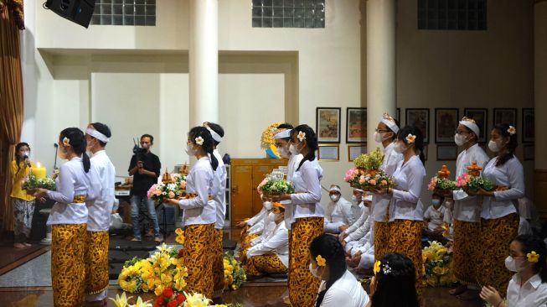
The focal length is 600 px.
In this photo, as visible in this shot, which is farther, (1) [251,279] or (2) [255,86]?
(2) [255,86]

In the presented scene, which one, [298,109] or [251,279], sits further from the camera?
[298,109]

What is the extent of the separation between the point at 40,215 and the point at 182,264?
17.8 ft

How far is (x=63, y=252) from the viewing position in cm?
551

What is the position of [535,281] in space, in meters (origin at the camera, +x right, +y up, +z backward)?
(1.85, -0.90, -4.22)

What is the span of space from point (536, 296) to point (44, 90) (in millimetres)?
10838

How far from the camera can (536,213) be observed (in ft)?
36.6

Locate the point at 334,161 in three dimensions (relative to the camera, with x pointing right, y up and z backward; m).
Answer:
(1.28, -0.17, -12.55)

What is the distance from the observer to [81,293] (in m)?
5.68

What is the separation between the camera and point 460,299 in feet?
21.5

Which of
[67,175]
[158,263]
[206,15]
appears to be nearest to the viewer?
[67,175]

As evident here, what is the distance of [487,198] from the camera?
20.3 ft

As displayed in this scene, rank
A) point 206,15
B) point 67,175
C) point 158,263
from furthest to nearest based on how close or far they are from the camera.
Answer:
point 206,15 > point 158,263 > point 67,175

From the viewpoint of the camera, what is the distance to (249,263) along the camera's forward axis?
7652 mm

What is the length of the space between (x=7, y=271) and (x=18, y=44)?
187 inches

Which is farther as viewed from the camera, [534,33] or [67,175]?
[534,33]

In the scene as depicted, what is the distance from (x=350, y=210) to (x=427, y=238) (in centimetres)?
192

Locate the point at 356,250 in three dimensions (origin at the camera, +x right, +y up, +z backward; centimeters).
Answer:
(112, -130, -807)

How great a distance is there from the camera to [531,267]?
14.0 ft

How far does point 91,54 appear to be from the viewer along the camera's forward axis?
502 inches

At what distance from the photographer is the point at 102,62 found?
12812mm

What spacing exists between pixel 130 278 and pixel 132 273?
0.06m

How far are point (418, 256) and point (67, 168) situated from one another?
3.37 meters
